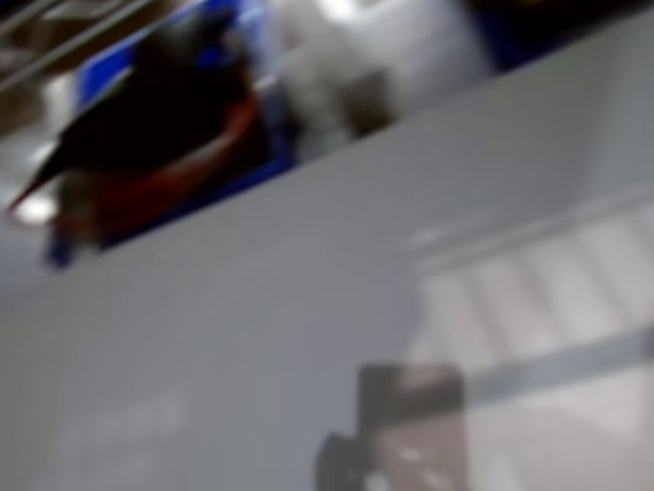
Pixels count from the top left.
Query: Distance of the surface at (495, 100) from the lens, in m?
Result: 0.317 m
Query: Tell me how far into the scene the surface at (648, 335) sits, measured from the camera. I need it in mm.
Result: 229 mm
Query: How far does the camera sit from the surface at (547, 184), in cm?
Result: 27.9 cm
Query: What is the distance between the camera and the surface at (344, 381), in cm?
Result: 27.3 cm
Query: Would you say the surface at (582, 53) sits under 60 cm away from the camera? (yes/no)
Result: yes
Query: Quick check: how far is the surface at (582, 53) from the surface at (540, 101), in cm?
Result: 3.7 cm
